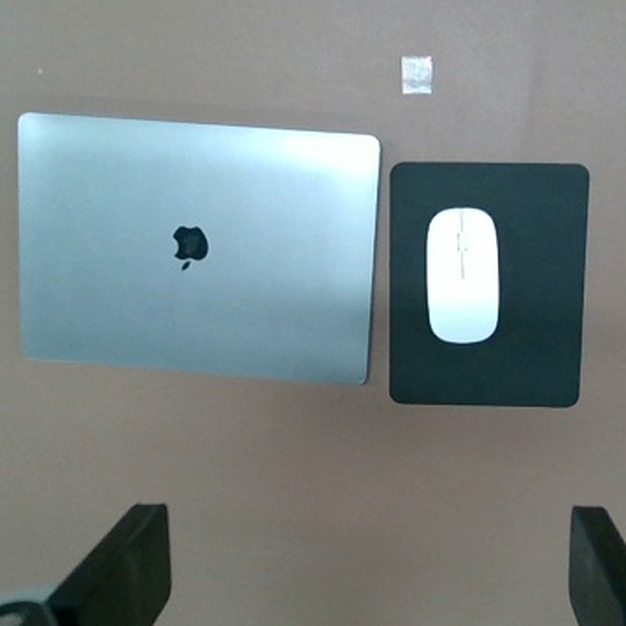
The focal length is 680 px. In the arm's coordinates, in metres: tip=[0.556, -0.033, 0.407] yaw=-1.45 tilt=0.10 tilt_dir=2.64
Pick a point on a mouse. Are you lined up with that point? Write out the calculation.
Mouse: pixel (462, 232)
Going straight down, the gripper lands at: (429, 258)
Error right in the picture ≈ 0.028 m
Error up in the picture ≈ 0.021 m
Picture right, in the arm's axes = (cos(yaw), sin(yaw)) = (cos(-1.45), sin(-1.45)) = (0.121, -0.993)
Picture up, in the arm's axes = (-sin(yaw), cos(yaw)) = (0.993, 0.121)
Move = error right · picture right + error up · picture up = 0.028 · (0.121, -0.993) + 0.021 · (0.993, 0.121) = (0.024, -0.025) m
Target = tip + move = (0.556, -0.033) + (0.024, -0.025) = (0.580, -0.058) m
Length of the move = √(0.024² + (-0.025)²) = 0.035 m
Lined up (within 0.02 m)? 0.035 ≥ 0.02, so no
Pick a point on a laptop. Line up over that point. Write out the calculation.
Laptop: pixel (195, 248)
Going straight down, the gripper lands at: (429, 258)
Error right in the picture ≈ -0.196 m
Error up in the picture ≈ 0.012 m
Picture right, in the arm's axes = (cos(yaw), sin(yaw)) = (cos(-1.45), sin(-1.45)) = (0.121, -0.993)
Picture up, in the arm's axes = (-sin(yaw), cos(yaw)) = (0.993, 0.121)
Move = error right · picture right + error up · picture up = -0.196 · (0.121, -0.993) + 0.012 · (0.993, 0.121) = (-0.012, 0.196) m
Target = tip + move = (0.556, -0.033) + (-0.012, 0.196) = (0.544, 0.163) m
Length of the move = √((-0.012)² + 0.196²) = 0.196 m
Lined up to begin with (within 0.02 m)? 0.196 ≥ 0.02, so no
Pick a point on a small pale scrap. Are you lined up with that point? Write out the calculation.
Small pale scrap: pixel (414, 65)
Going straight down, the gripper lands at: (429, 258)
Error right in the picture ≈ -0.009 m
Error up in the picture ≈ 0.156 m
Picture right, in the arm's axes = (cos(yaw), sin(yaw)) = (cos(-1.45), sin(-1.45)) = (0.121, -0.993)
Picture up, in the arm's axes = (-sin(yaw), cos(yaw)) = (0.993, 0.121)
Move = error right · picture right + error up · picture up = -0.009 · (0.121, -0.993) + 0.156 · (0.993, 0.121) = (0.154, 0.028) m
Target = tip + move = (0.556, -0.033) + (0.154, 0.028) = (0.710, -0.005) m
Length of the move = √(0.154² + 0.028²) = 0.157 m
Lined up (within 0.02 m)? 0.157 ≥ 0.02, so no
